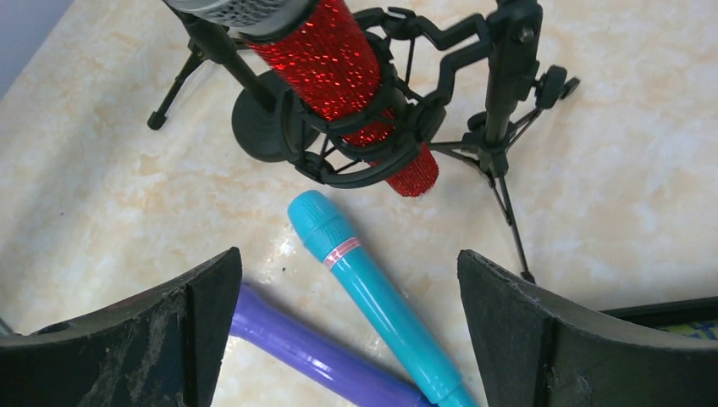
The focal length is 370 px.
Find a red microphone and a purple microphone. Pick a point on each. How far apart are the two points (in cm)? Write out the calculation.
Red microphone: pixel (317, 52), depth: about 13.4 cm
Purple microphone: pixel (262, 326), depth: about 30.9 cm
Offset across the image: about 17.1 cm
Depth offset = 30.9 - 13.4 = 17.5 cm
Straight-line distance = sqrt(offset across the image^2 + depth offset^2) = sqrt(17.1^2 + 17.5^2) = 24.5 cm
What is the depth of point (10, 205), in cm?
48.1
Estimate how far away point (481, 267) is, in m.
0.122
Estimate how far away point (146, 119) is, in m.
0.461
